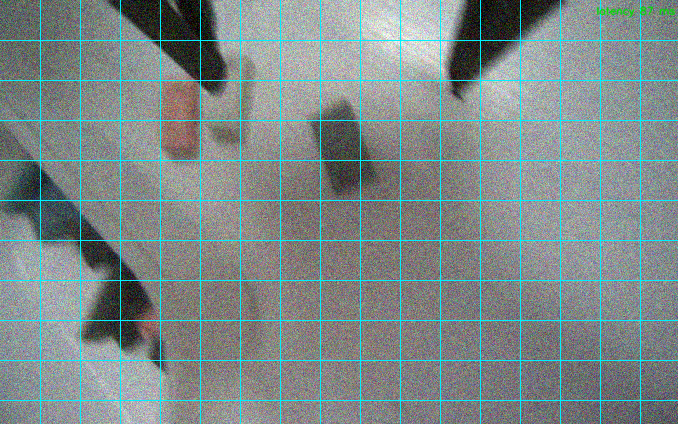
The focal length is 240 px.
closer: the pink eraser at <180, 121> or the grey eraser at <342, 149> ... the grey eraser
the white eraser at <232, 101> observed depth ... 148 mm
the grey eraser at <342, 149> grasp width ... 25 mm
